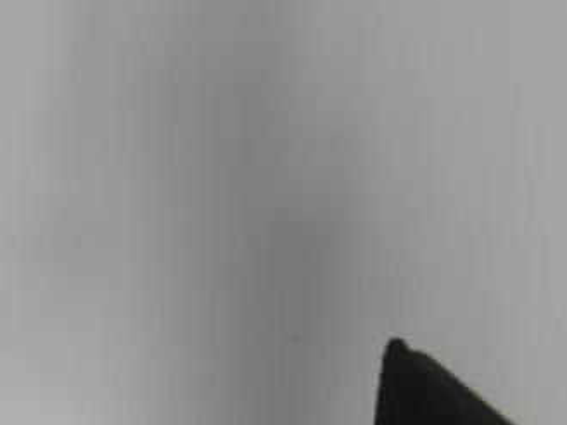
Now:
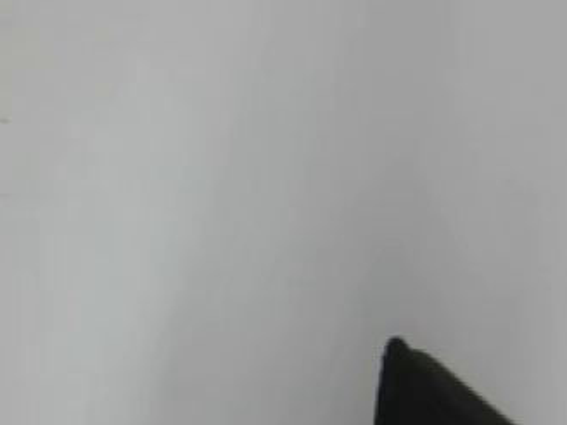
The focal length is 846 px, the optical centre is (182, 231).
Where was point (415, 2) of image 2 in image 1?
[290, 293]
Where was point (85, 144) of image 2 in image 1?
out of view
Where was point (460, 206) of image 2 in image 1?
out of view
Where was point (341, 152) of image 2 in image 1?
out of view
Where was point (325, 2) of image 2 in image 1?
[176, 304]
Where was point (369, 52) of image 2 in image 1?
[234, 374]
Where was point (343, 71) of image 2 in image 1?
[203, 406]
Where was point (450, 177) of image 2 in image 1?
out of view
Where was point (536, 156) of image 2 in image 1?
out of view
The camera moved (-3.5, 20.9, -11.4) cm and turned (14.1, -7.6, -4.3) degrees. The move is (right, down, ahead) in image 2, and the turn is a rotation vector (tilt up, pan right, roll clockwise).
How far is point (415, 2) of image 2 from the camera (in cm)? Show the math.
Same point in image 1: (290, 293)
Lens distortion: small
Without the rotation = (290, 293) rotated by (-14.1, 7.6, 4.3) degrees = (402, 529)
Shift in y = 529 - 2 = 527 px
Pixels from centre = 529 - 231 = 298 px
Depth = (focal length * move down - pixels from centre * move ahead) / shift = (846 * 20.9 - 298 * (-11.4)) / 527 = (17681.4 - (-3397.2)) / 527 = 21078.6 / 527 = 40.0 cm
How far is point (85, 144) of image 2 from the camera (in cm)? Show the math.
Same point in image 1: out of view, so can't triangulate
Depth ~ 37.7 cm
